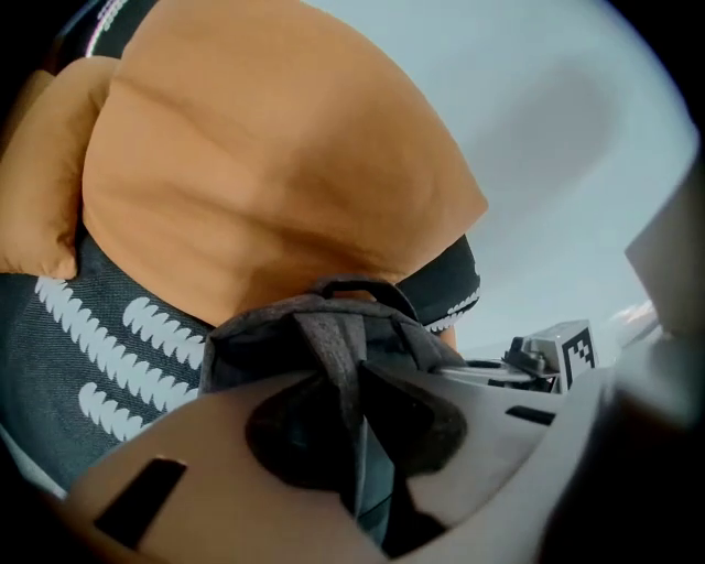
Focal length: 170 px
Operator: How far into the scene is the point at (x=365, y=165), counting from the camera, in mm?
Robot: 122 mm.
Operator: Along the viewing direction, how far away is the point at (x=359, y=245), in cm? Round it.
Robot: 16 cm.
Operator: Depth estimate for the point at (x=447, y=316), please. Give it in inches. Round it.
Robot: 16 in.
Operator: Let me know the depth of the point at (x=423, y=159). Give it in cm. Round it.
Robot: 13 cm.
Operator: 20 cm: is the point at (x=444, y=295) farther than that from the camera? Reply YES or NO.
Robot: YES.
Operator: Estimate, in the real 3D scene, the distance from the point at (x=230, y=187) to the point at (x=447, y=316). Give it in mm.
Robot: 505 mm.
